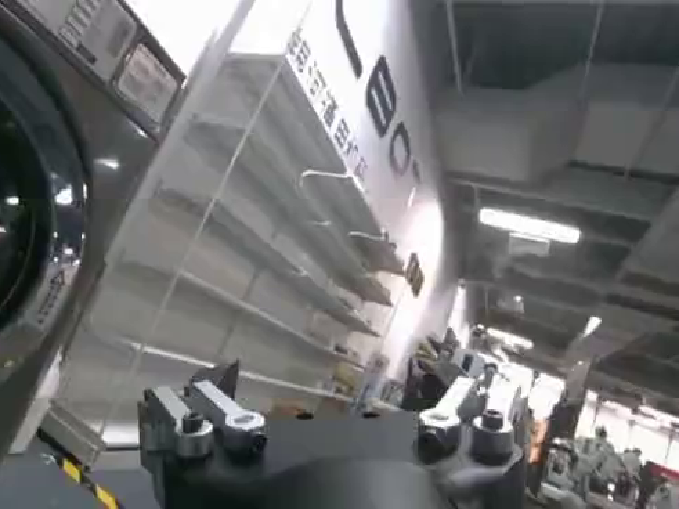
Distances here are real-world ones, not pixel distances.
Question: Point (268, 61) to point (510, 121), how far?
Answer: about 10.0 feet

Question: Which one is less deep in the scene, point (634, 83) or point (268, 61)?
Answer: point (268, 61)

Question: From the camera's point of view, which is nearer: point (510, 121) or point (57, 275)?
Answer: point (57, 275)

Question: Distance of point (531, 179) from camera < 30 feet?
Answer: yep

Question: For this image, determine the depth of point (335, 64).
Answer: about 9.2 feet

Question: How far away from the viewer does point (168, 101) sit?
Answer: about 2.6 feet

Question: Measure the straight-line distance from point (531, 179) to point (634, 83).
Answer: about 4.1 feet

